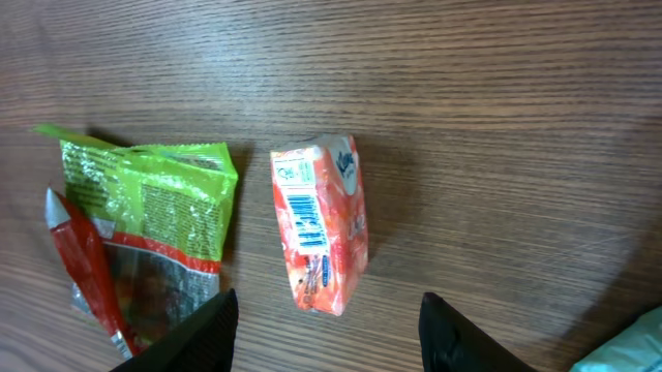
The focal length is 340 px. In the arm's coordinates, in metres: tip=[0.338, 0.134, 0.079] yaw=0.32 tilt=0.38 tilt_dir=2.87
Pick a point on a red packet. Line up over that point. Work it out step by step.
Red packet: pixel (316, 169)
Spot straight below the gripper: (382, 215)
Offset right in the image ≈ -0.018 m
Offset up in the image ≈ 0.032 m
Image right, in the arm's axes = (cos(yaw), sin(yaw)) = (cos(0.32), sin(0.32)) = (0.949, 0.315)
Image up, in the arm's axes = (-sin(yaw), cos(yaw)) = (-0.315, 0.949)
Move = offset right · image right + offset up · image up = -0.018 · (0.949, 0.315) + 0.032 · (-0.315, 0.949) = (-0.027, 0.025) m
Target = tip + move = (0.338, 0.134) + (-0.027, 0.025) = (0.311, 0.159) m
Length of the move = √((-0.027)² + 0.025²) = 0.037 m
Lined up already (within 0.02 m)? 0.037 ≥ 0.02, so no
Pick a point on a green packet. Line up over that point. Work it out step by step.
Green packet: pixel (152, 190)
Spot straight below the gripper: (382, 215)
Offset right in the image ≈ -0.147 m
Offset up in the image ≈ 0.004 m
Image right, in the arm's axes = (cos(yaw), sin(yaw)) = (cos(0.32), sin(0.32)) = (0.949, 0.315)
Image up, in the arm's axes = (-sin(yaw), cos(yaw)) = (-0.315, 0.949)
Move = offset right · image right + offset up · image up = -0.147 · (0.949, 0.315) + 0.004 · (-0.315, 0.949) = (-0.141, -0.043) m
Target = tip + move = (0.338, 0.134) + (-0.141, -0.043) = (0.197, 0.091) m
Length of the move = √((-0.141)² + (-0.043)²) = 0.147 m
Lined up already (within 0.02 m)? 0.147 ≥ 0.02, so no
